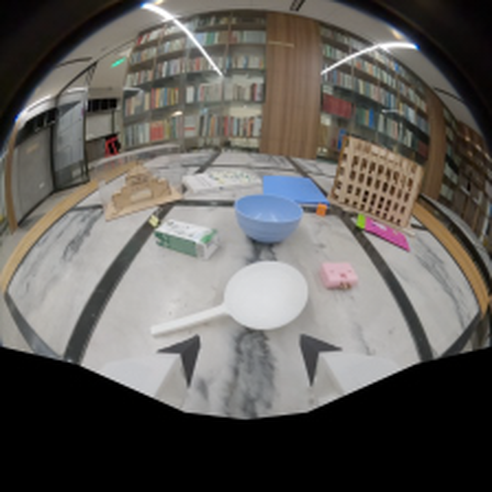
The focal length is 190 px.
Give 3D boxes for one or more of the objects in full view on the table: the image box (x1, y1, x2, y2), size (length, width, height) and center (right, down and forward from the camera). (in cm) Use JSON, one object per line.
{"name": "white ladle", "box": [149, 261, 308, 336], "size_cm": [21.2, 10.5, 4.2], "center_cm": [-2.4, 7.3, 26.1]}

